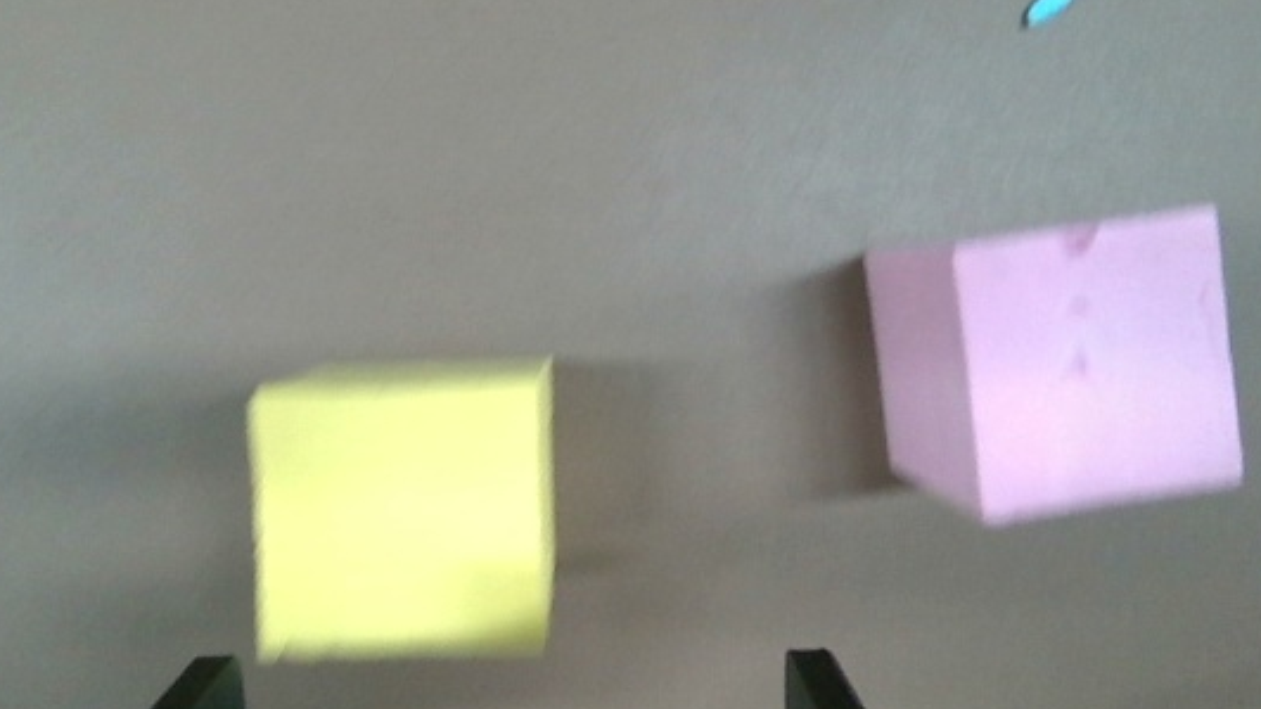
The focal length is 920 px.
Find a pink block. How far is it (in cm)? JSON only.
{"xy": [1055, 361], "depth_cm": 20.1}
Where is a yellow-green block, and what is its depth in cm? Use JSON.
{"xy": [401, 477], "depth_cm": 19.9}
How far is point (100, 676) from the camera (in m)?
0.261
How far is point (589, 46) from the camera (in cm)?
25.4
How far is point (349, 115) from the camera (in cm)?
25.4
